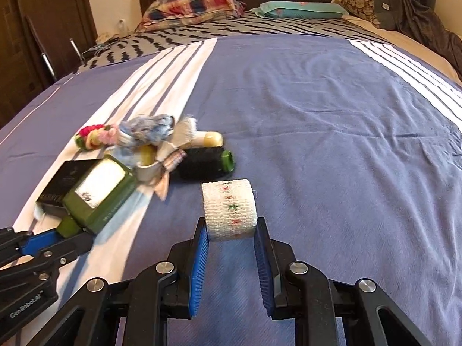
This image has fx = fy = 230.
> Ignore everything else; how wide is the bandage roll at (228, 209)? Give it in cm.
2.5
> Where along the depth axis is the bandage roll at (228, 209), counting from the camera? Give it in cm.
11.0
